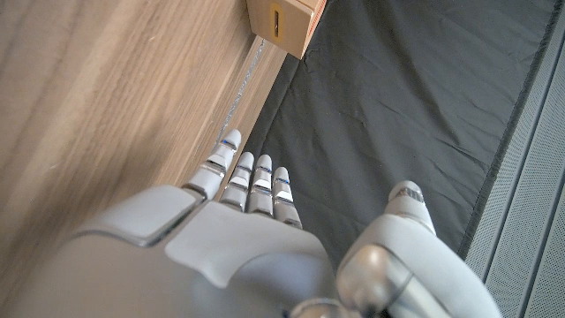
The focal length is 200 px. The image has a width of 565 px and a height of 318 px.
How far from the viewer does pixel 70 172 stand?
0.132 m

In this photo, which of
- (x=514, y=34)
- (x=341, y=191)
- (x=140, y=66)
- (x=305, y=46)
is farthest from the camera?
(x=514, y=34)

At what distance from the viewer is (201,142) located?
31.4 centimetres

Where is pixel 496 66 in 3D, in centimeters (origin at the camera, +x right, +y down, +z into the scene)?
(75.7, -33.0, 70.5)

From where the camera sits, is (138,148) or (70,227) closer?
(70,227)

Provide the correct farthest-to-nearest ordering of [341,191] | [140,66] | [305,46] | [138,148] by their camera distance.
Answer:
1. [341,191]
2. [305,46]
3. [138,148]
4. [140,66]

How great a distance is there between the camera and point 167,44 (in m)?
0.163

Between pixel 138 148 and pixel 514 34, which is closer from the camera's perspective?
pixel 138 148

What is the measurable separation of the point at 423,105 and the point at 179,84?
772 millimetres

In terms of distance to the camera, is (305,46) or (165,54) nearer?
(165,54)

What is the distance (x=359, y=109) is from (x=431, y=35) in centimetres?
36.5

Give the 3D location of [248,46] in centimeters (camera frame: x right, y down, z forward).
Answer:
(-6.3, -18.5, 32.8)

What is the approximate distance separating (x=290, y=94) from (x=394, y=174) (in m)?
0.432

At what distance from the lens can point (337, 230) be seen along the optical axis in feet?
2.127

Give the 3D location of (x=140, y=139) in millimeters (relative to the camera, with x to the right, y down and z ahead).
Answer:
(-135, -23, 182)

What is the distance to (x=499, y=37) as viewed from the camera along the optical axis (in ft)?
2.324

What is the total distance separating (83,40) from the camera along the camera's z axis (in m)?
0.107

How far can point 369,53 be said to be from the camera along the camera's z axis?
0.683 meters

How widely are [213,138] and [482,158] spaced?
35.06 inches

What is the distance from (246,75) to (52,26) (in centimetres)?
29.9

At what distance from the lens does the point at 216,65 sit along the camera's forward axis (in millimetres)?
255

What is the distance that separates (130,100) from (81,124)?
3.7 cm

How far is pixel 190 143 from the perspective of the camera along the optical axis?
27.9 cm
